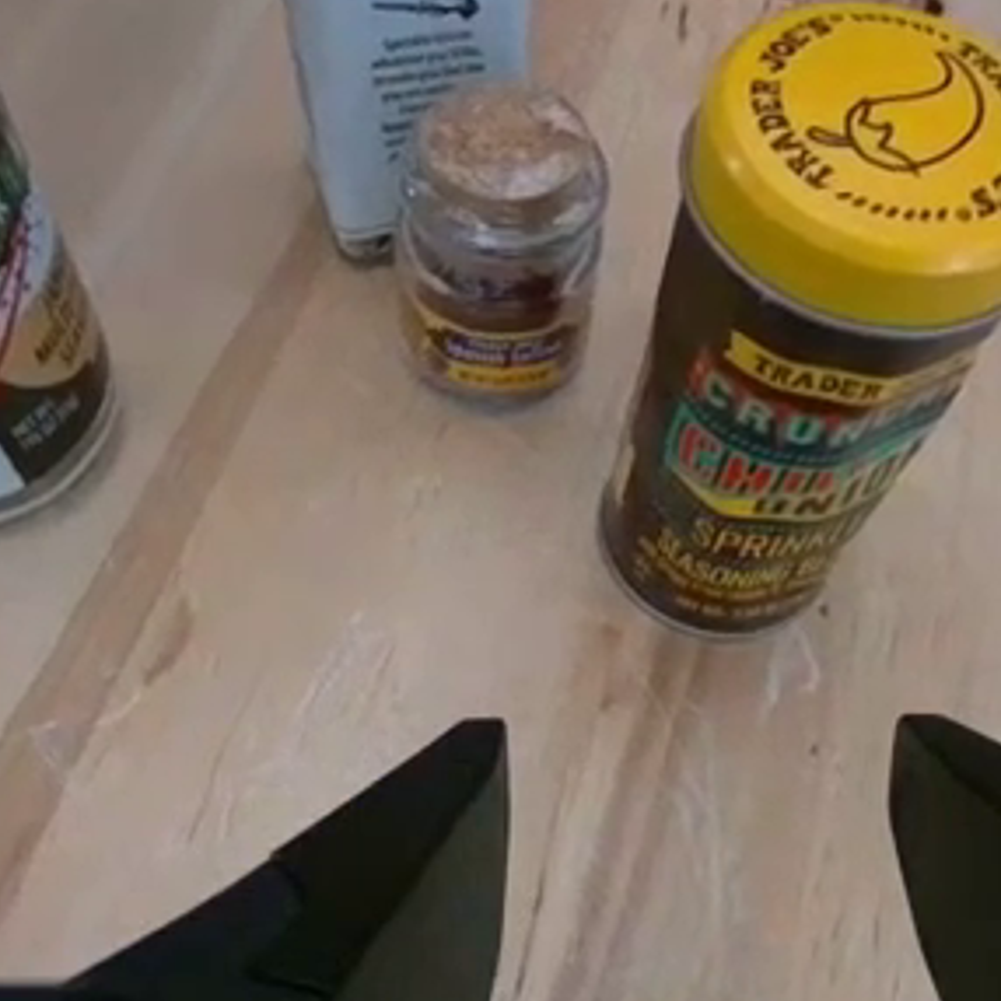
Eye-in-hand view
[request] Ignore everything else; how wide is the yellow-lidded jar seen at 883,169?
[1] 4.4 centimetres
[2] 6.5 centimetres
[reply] 1
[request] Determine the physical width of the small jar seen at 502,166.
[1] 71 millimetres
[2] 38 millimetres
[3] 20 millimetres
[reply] 2
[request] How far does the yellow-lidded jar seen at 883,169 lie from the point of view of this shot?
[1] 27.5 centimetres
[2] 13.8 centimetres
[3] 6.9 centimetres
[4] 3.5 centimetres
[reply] 2
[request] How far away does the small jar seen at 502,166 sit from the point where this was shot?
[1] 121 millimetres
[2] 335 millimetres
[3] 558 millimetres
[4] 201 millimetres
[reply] 4
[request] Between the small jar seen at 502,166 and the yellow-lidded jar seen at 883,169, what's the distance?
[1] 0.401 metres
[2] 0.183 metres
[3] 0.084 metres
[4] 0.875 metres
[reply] 3
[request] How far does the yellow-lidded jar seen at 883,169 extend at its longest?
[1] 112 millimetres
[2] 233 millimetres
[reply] 1
